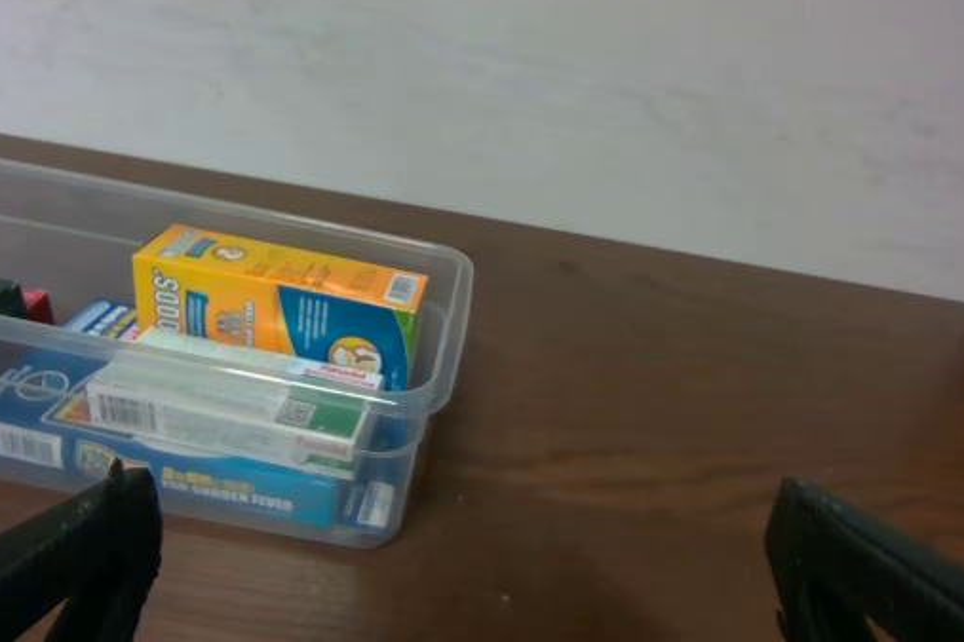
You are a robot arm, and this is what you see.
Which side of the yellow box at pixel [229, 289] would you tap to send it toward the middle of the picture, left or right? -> left
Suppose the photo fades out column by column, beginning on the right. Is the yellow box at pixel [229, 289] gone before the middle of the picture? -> no
